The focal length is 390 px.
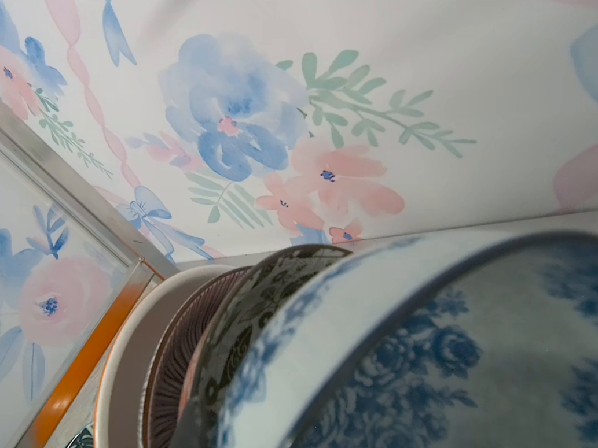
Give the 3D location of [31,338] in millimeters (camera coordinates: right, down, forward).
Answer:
(-410, 166, 540)

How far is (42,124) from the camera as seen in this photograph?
48.2 cm

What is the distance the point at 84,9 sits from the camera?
312 millimetres

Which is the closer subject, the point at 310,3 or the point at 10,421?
the point at 310,3

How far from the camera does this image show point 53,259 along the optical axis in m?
0.574

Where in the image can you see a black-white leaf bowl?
[233, 333]

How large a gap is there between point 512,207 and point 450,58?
11.2 centimetres

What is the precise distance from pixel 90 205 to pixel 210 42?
166 millimetres

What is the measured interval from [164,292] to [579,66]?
0.768 ft

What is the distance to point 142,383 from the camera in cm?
14.6

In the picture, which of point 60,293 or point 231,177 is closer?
point 231,177

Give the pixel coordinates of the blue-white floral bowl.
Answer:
(448, 381)

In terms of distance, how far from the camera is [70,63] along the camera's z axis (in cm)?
37.0

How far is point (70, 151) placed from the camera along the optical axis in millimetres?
504

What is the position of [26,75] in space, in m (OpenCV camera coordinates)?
(-0.332, -0.171, 0.413)

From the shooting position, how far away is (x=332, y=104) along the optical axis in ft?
0.968

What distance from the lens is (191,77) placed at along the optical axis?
0.326 m

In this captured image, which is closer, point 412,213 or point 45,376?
point 412,213

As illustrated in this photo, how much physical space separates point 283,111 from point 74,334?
51.2cm
